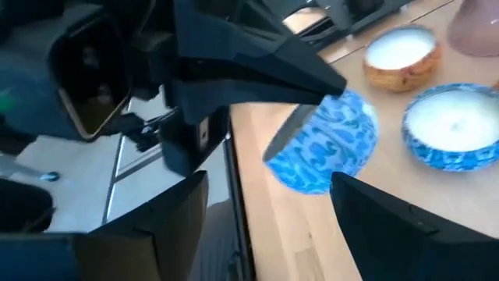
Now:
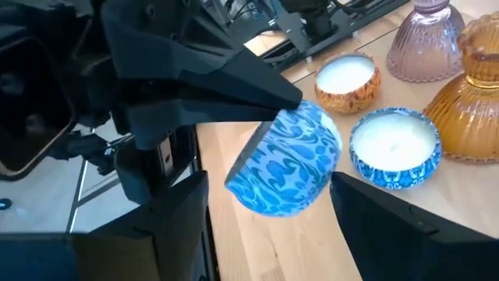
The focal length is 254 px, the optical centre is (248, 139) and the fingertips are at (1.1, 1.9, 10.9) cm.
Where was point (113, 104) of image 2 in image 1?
[166, 80]
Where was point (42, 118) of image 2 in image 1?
[109, 88]
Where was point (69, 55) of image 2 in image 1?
[134, 31]
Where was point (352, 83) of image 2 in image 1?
[406, 58]
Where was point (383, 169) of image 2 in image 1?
[444, 150]
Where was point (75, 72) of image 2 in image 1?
[138, 47]
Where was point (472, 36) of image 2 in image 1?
out of view
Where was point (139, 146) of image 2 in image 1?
[187, 119]
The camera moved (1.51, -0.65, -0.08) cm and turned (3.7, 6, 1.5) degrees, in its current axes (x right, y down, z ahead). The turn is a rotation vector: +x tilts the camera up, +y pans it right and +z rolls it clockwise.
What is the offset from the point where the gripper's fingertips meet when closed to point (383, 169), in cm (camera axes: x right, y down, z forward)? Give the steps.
Match in image 1: (444, 150)
Lens distortion: small
Without the rotation = (444, 150) rotated by (-3.7, -6, -1.5) degrees = (406, 161)
Disparity in x = 406 - 383 = 23 px
Pixels from centre = 406 - 248 = 158 px
Depth = (focal length * move right - pixels from centre * move ahead) / disparity = (254 * 1.51 - 158 * (-0.08)) / 23 = (383.54 - (-12.64)) / 23 = 396.18 / 23 = 17.2 cm
Right of the camera = (x - centre x) * depth / focal length = (383 - 248) * 17.2 / 254 = 9.1 cm
Down from the camera = (y - centre y) * depth / focal length = (169 - 139) * 17.2 / 254 = 2.0 cm
Offset = (right, down, depth) - fingertips = (9.1, 2.0, 17.2) - (1.1, 1.9, 10.9) = (8.0, 0.1, 6.3) cm
Between the fingers? no
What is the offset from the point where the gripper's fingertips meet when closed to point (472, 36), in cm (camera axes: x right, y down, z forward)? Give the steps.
Match in image 1: out of view, so can't triangulate
Depth ~ 14.2 cm
Right of the camera ~ 12.7 cm
Down from the camera ~ -5.8 cm
Offset = (right, down, depth) - fingertips = (12.7, -5.8, 14.2) - (1.1, 1.9, 10.9) = (11.6, -7.7, 3.3) cm
Between the fingers? no
